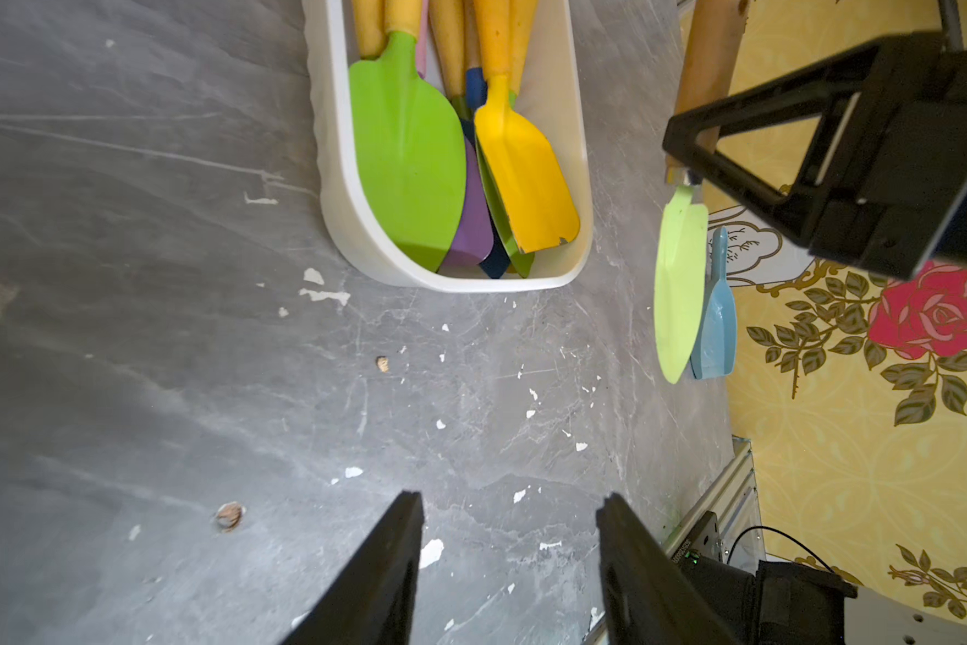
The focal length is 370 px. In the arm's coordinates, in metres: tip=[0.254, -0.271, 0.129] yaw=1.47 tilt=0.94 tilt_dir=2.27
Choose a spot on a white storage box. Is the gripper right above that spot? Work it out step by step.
White storage box: pixel (550, 98)
Going straight down, the gripper lands at: (332, 444)
Gap right in the picture ~ 0.120 m
Gap up in the picture ~ 0.211 m
Picture right, in the arm's axes = (cos(yaw), sin(yaw)) = (cos(1.47), sin(1.47)) = (0.101, 0.995)
Picture up, in the arm's axes = (-sin(yaw), cos(yaw)) = (-0.995, 0.101)
Move = gap right * picture right + gap up * picture up = 0.120 * (0.101, 0.995) + 0.211 * (-0.995, 0.101) = (-0.198, 0.141) m
New position = tip + move = (0.254, -0.271) + (-0.198, 0.141) = (0.056, -0.130) m
Distance to move = sqrt((-0.198)**2 + 0.141**2) = 0.243 m
Lined up (within 0.02 m)? 0.243 >= 0.02, so no
